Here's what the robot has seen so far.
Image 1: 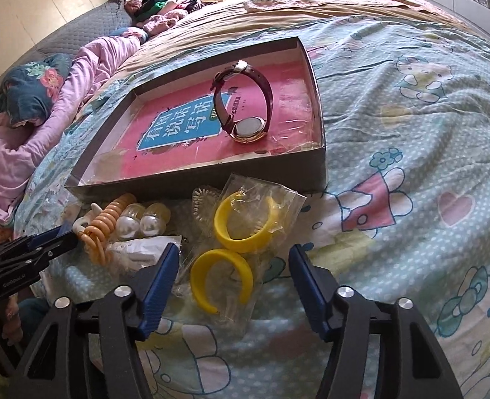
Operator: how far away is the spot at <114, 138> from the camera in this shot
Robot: 300mm.
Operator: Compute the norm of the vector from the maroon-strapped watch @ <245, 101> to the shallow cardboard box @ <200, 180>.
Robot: 130mm.
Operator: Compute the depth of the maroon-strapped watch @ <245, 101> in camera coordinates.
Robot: 233mm.
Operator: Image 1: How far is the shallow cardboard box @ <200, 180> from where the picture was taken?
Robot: 153mm.
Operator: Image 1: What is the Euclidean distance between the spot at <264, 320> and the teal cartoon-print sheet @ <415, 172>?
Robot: 143mm.
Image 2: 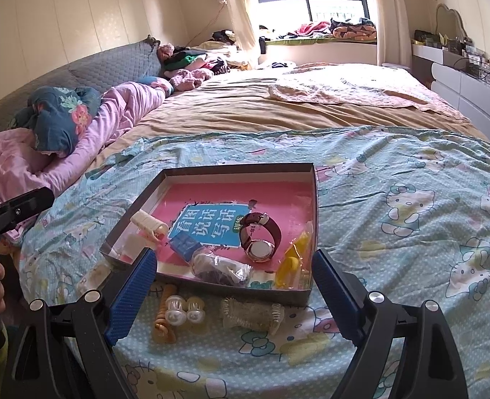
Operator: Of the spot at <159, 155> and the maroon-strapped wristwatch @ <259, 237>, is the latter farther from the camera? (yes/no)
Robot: No.
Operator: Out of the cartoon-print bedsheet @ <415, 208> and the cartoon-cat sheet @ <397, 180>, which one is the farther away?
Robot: The cartoon-cat sheet.
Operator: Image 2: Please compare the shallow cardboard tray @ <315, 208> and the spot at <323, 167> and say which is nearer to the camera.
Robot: The shallow cardboard tray @ <315, 208>.
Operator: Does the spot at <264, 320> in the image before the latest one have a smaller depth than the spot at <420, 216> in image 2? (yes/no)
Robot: Yes.
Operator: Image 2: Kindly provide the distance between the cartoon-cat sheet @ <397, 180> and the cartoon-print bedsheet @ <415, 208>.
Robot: 73mm.
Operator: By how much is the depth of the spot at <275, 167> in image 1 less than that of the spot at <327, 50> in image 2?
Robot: 1976mm.
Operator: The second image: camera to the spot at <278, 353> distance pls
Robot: 177mm.
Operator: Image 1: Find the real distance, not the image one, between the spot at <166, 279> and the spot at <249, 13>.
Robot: 863mm.
